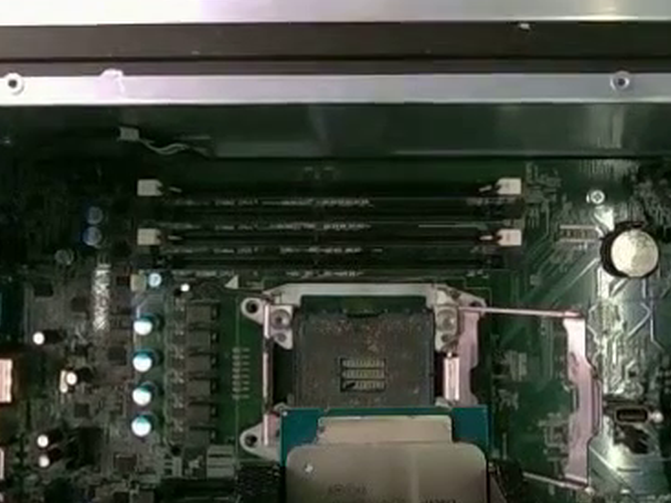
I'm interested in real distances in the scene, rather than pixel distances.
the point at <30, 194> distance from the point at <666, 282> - 27.6 centimetres
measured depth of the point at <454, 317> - 30.1 centimetres
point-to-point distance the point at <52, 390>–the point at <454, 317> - 17.3 centimetres
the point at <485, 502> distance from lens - 15.3 centimetres
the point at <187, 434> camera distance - 30.5 centimetres
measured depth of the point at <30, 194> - 31.5 centimetres
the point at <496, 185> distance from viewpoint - 29.4 centimetres
